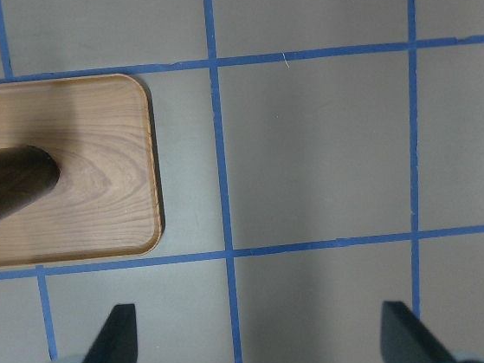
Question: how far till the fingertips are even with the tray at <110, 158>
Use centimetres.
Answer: 33.8

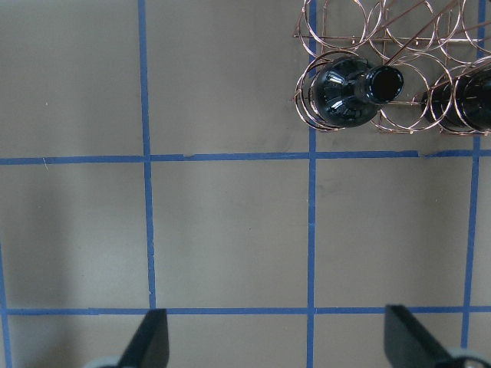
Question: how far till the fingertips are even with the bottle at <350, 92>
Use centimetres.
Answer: 18.4

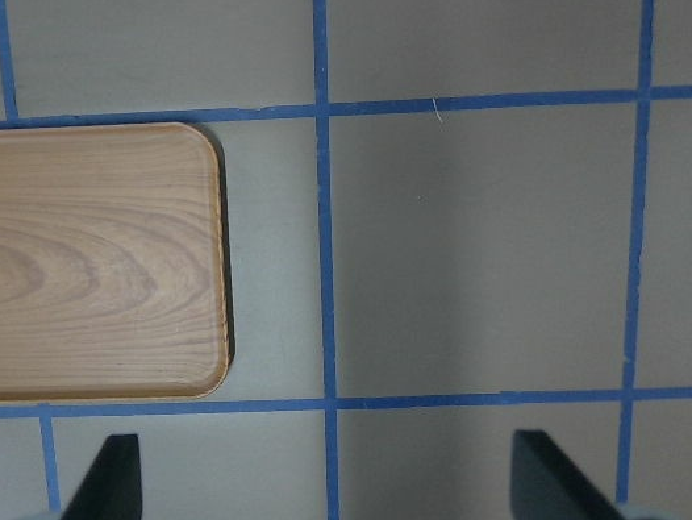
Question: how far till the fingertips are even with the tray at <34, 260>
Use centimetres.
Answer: 33.7

